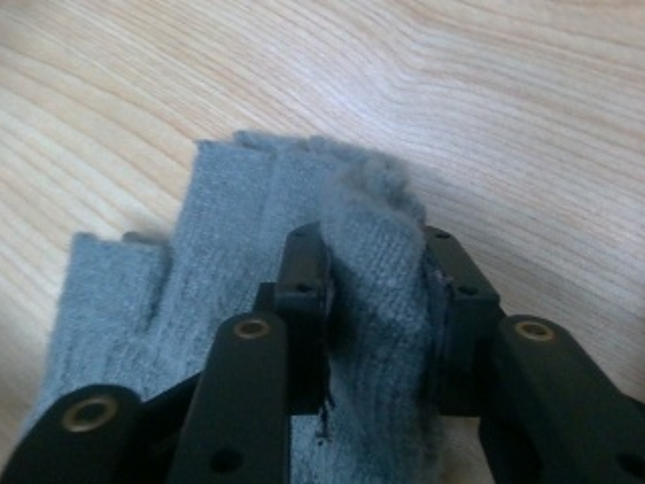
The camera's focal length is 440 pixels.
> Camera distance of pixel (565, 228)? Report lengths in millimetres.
109 mm
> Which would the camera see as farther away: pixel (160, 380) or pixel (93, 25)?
Pixel (93, 25)
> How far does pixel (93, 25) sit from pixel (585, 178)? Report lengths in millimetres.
176 mm
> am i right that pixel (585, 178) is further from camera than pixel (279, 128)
Nope
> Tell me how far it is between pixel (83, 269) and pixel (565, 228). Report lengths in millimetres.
125 mm
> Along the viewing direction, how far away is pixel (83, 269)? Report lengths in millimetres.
117 mm
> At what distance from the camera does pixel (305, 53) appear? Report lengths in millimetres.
139 mm
